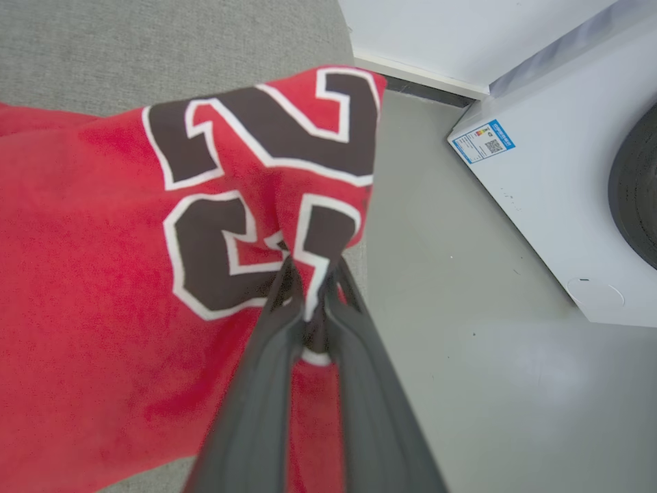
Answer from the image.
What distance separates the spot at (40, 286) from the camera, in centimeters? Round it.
That's 11 centimeters.
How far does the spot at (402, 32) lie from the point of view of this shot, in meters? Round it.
Maybe 0.55 meters.
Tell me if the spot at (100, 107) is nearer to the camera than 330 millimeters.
yes
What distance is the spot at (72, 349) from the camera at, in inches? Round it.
Estimated at 5 inches.
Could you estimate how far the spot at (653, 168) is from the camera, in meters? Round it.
It's roughly 0.54 meters from the lens.
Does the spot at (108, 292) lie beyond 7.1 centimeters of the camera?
yes
